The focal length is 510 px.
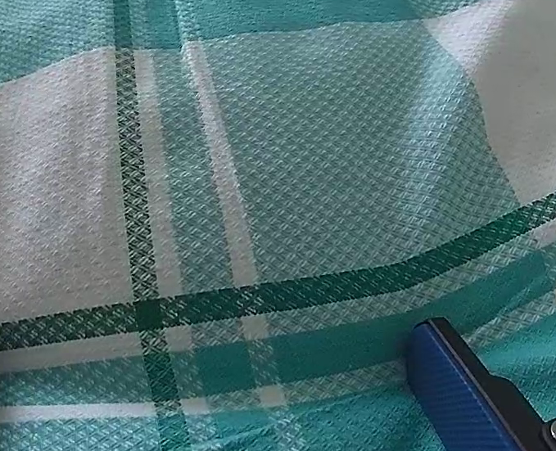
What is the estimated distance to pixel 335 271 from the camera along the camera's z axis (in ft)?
0.316

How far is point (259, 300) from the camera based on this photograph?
0.304 feet

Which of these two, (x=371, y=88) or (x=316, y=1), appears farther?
(x=316, y=1)

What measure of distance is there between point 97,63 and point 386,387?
0.107 m

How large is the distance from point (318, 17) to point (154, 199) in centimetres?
8.0

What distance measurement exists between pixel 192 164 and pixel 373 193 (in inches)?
1.52

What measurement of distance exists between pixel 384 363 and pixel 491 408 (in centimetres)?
2.6

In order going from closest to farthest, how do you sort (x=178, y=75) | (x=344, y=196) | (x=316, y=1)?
(x=344, y=196) → (x=178, y=75) → (x=316, y=1)

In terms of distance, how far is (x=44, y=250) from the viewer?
0.298 ft

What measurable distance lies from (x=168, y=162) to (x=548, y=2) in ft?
0.477

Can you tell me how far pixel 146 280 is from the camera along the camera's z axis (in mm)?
91

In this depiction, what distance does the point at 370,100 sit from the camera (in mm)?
120

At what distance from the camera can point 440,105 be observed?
0.390 ft

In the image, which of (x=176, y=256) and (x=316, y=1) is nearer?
(x=176, y=256)

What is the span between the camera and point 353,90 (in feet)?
0.401

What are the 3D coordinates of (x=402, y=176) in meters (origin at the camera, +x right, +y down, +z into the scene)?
(0.027, -0.010, 0.106)

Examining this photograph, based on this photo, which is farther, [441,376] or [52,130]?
[52,130]

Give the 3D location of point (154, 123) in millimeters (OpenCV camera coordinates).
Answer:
(-28, -24, 113)

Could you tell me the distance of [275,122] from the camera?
0.376 feet

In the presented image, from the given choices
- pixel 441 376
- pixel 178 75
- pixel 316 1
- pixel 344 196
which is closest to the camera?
pixel 441 376

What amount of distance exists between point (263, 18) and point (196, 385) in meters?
0.106

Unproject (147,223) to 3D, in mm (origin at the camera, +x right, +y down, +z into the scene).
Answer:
(-25, 0, 97)

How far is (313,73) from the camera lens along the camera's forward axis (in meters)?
0.126
